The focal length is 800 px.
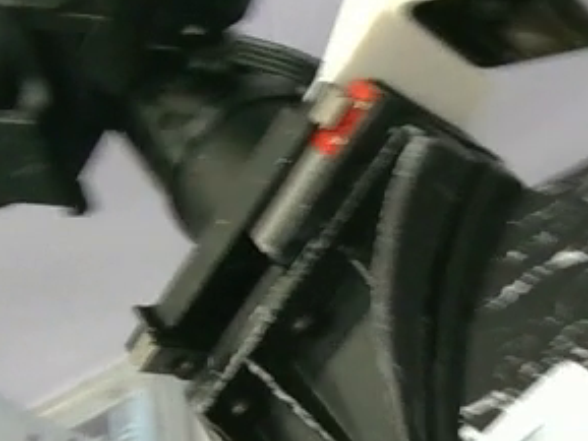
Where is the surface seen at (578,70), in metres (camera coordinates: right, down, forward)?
(0.288, -0.154, 0.788)

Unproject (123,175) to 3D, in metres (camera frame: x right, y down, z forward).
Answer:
(-0.160, -0.041, 0.815)

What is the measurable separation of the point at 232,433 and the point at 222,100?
0.095 meters

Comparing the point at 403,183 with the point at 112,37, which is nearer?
the point at 403,183

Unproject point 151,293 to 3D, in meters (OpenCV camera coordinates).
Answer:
(-0.151, 0.081, 0.903)

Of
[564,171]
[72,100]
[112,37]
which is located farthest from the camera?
[564,171]

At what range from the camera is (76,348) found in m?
0.919

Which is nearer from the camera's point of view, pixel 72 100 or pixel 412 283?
pixel 412 283

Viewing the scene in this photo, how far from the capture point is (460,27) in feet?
0.688

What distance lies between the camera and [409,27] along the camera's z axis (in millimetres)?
206

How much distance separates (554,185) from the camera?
0.696 meters

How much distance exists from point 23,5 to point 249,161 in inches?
3.51

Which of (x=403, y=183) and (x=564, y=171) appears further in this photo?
(x=564, y=171)

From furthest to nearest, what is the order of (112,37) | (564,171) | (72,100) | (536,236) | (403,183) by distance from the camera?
(564,171)
(536,236)
(72,100)
(112,37)
(403,183)

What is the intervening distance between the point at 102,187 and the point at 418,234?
0.656 meters

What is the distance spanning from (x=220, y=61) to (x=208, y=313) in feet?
0.247

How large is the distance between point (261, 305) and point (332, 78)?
64 mm

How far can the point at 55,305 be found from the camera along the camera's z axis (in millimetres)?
892

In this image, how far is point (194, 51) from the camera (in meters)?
0.255

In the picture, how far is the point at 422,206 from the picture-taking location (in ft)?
0.655

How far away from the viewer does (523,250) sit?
663 millimetres

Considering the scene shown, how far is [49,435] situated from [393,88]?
0.399 metres

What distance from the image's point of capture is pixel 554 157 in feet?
2.470
